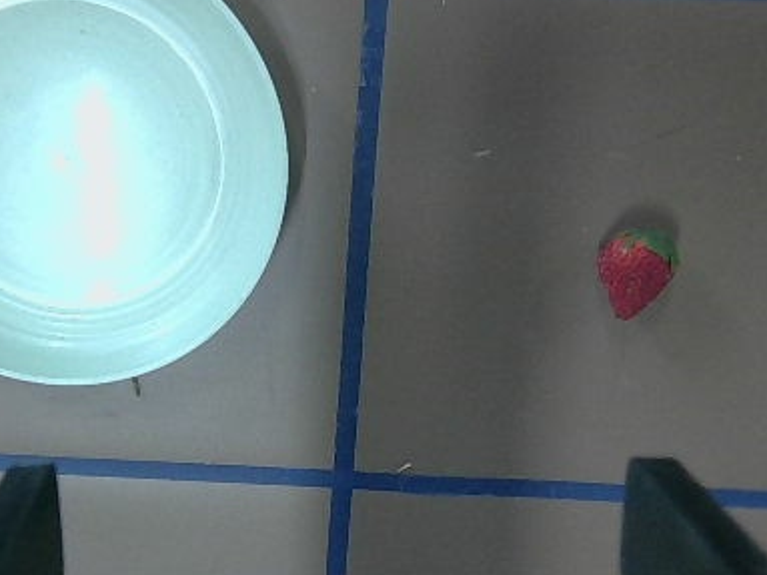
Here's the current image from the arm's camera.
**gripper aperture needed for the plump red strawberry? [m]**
0.033 m wide.

